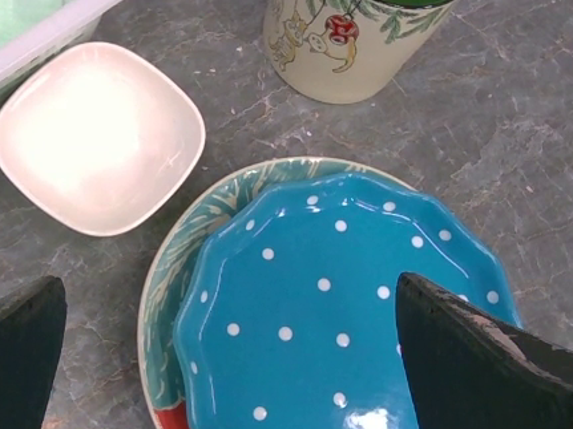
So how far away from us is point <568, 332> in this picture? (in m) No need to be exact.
approx. 0.40 metres
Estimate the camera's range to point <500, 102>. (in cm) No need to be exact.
approx. 44 centimetres
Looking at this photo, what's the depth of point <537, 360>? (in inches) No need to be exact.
approx. 4 inches
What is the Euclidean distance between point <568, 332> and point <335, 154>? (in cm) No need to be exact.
approx. 20 centimetres
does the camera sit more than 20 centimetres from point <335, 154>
yep
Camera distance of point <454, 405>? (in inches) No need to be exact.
approx. 4 inches
